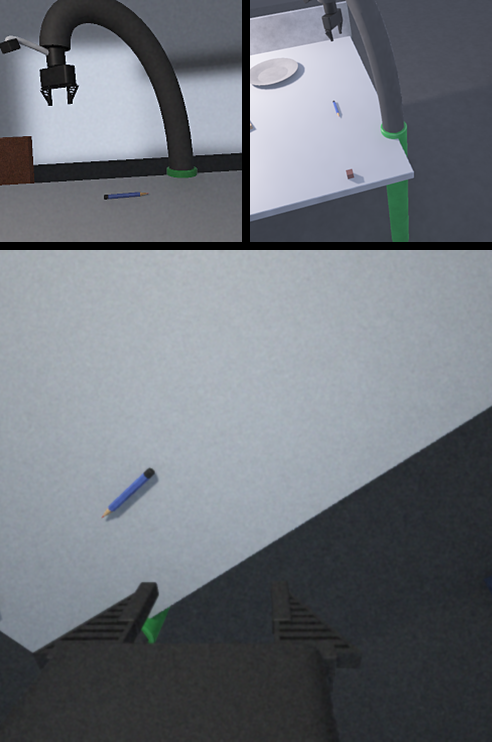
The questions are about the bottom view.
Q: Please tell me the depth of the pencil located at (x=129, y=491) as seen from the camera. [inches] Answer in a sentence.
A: In this image, the depth of the pencil located at (x=129, y=491) is roughly 14.6 in.
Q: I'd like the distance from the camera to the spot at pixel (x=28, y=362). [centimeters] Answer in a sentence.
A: The camera is separated from the spot at pixel (x=28, y=362) by 32.8 cm.
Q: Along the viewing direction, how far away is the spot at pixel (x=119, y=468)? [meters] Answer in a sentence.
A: The spot at pixel (x=119, y=468) has a depth from the camera of 0.371 m.
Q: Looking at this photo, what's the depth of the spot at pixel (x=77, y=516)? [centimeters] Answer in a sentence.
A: From the viewpoint of this photo, the spot at pixel (x=77, y=516) is 40.4 cm away.
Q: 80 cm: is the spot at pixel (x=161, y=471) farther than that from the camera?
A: no
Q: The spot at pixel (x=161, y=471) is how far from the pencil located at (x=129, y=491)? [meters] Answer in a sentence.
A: The pencil located at (x=129, y=491) and the spot at pixel (x=161, y=471) are 0.050 m apart.
